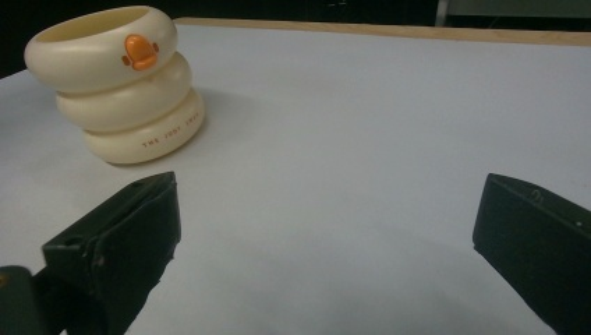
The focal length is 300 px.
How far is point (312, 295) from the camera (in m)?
0.15
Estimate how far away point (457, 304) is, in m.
0.14
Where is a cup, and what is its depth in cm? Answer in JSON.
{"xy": [105, 57], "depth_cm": 19.0}
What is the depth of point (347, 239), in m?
0.17
